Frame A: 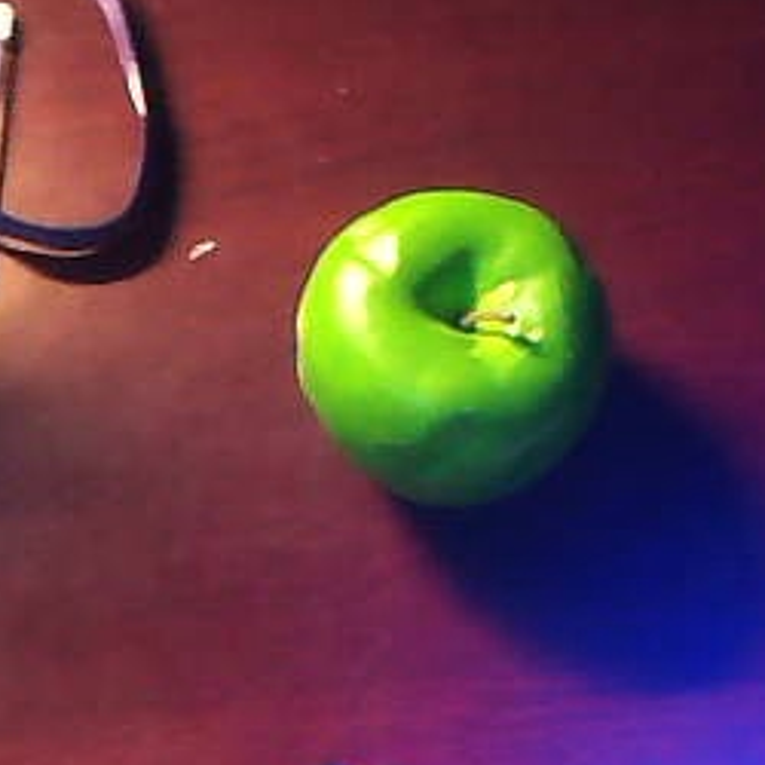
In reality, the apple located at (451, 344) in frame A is 7.7 cm wide.
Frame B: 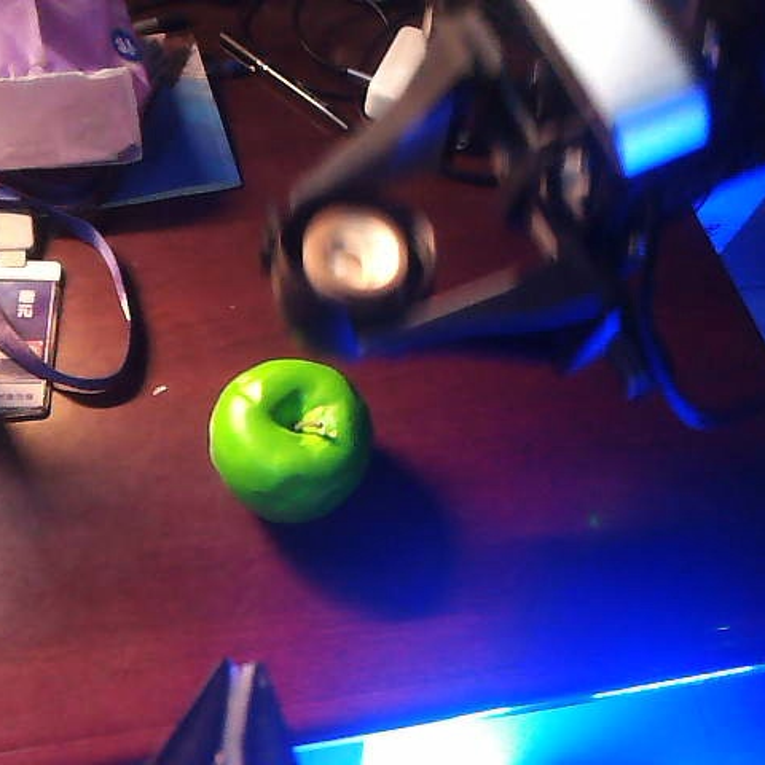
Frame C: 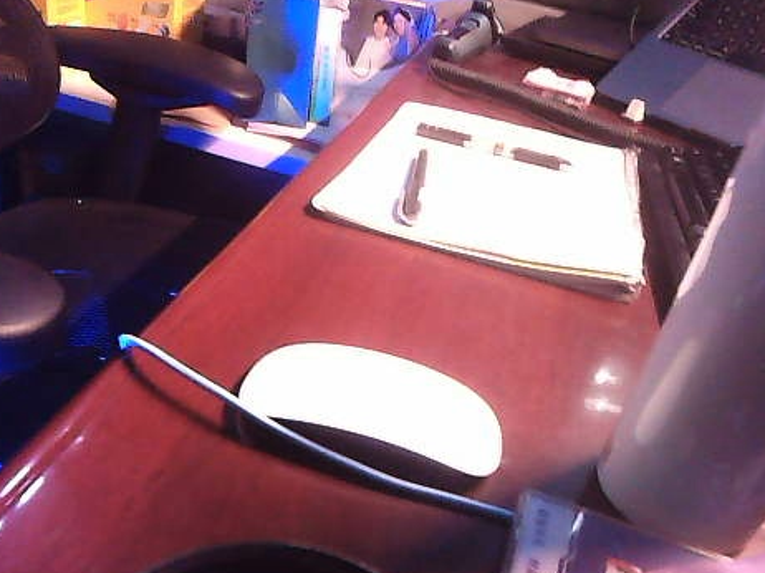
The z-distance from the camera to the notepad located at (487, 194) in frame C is 56.5 cm.
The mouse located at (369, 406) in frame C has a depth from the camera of 32.0 cm.
